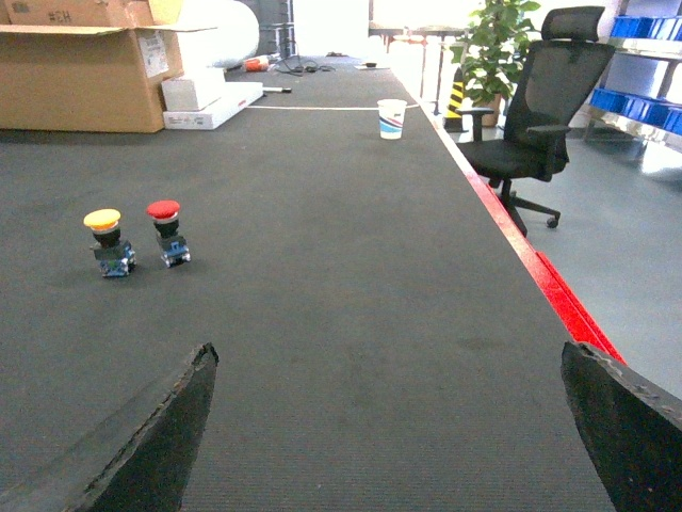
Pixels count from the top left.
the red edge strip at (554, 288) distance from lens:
21 inches.
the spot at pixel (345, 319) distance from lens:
18 inches.
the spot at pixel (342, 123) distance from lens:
49 inches.
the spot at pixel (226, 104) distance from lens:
50 inches.
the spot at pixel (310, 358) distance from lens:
16 inches.
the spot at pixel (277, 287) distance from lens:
20 inches.
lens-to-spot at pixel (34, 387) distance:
15 inches.
